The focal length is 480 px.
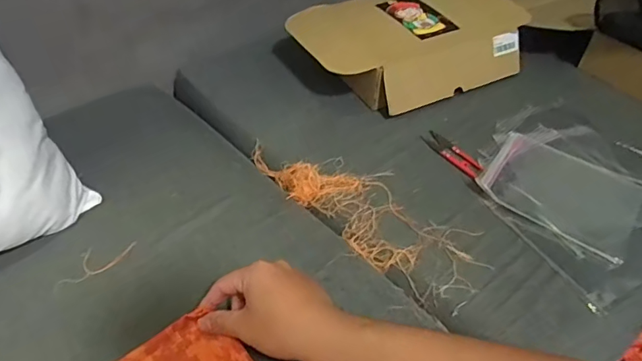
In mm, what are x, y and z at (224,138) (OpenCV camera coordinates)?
(-139, -61, 691)

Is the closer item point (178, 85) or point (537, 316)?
point (537, 316)

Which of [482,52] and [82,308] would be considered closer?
[82,308]

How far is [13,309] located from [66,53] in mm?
371

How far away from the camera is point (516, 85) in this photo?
0.77 metres

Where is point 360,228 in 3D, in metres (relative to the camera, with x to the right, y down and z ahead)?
(0.047, 0.057, 0.568)

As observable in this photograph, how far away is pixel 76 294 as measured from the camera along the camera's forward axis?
1.577 ft

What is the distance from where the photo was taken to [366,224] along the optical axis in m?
0.57

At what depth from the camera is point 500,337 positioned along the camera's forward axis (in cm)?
49.1

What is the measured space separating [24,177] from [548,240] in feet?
1.88

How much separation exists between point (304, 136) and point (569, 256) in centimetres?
37.0

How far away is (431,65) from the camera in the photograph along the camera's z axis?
0.74m

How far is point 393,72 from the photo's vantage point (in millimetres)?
728

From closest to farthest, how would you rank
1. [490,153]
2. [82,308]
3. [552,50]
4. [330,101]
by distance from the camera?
[82,308], [490,153], [330,101], [552,50]

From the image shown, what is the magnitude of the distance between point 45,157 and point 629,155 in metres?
0.73

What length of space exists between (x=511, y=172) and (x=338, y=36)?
0.33m

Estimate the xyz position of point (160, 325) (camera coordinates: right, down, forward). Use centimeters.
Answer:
(-15.5, 14.0, 46.4)

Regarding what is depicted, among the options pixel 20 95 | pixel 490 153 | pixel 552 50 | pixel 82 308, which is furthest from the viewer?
pixel 552 50

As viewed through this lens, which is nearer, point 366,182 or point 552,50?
point 366,182

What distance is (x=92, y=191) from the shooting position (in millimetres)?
575

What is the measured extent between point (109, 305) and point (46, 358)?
0.224 feet

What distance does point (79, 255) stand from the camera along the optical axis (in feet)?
1.69

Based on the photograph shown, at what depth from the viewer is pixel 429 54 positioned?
739mm
